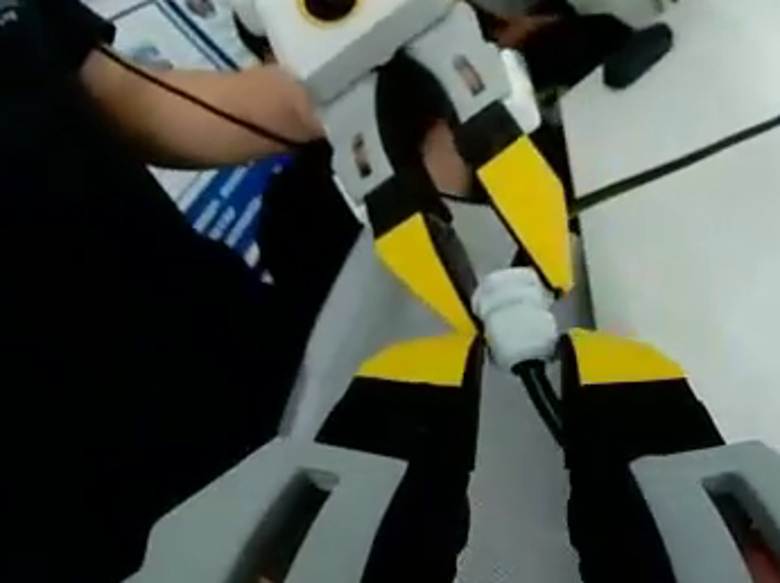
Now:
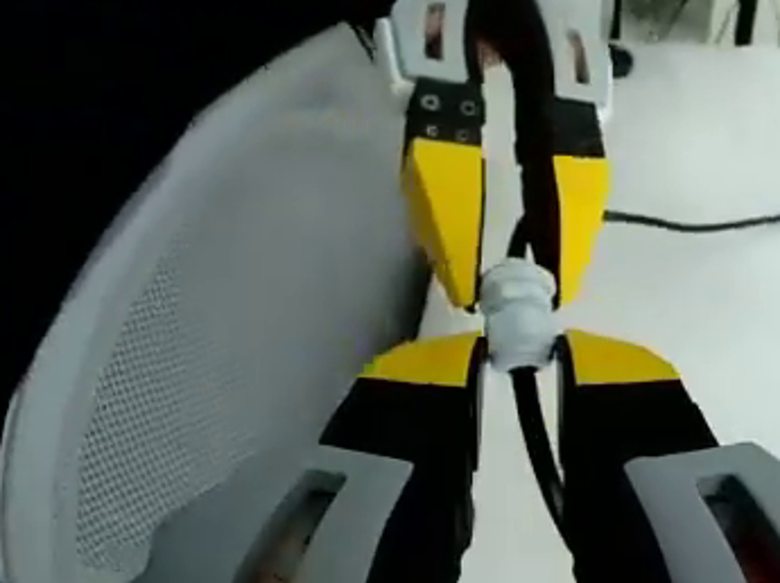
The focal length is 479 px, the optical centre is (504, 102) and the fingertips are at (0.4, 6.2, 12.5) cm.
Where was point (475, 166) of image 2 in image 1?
[420, 229]
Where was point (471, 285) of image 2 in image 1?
[465, 316]
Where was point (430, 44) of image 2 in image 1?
[363, 167]
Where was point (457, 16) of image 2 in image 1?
[372, 131]
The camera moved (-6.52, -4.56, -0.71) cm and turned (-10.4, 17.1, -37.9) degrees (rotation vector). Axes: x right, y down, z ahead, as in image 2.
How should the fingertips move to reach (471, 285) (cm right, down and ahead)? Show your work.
In image 1: (465, 316)
Lens distortion: noticeable, but triangulation still works here
Corrected for the turn = (465, 316) rotated by (10.4, -17.1, 37.9) degrees = (223, 122)
Shift in x = 223 − 471 = -248 px
Pixels from centre = 223 − 504 = -281 px
Depth = (focal length × move right − pixels from centre × move ahead) / shift = (479 × (-6.52) − (-281) × (-0.71)) / (-248) = (-3123.08 − 199.51) / (-248) = -3322.59 / (-248) = 13.4 cm
Right of the camera ≈ -1.0 cm
Down from the camera ≈ 5.4 cm
Offset = (right, down, depth) − fingertips = (-1.0, 5.4, 13.4) − (0.4, 6.2, 12.5) = (-1.4, -0.8, 0.9) cm
Would closing now pinch that exact spot? maybe
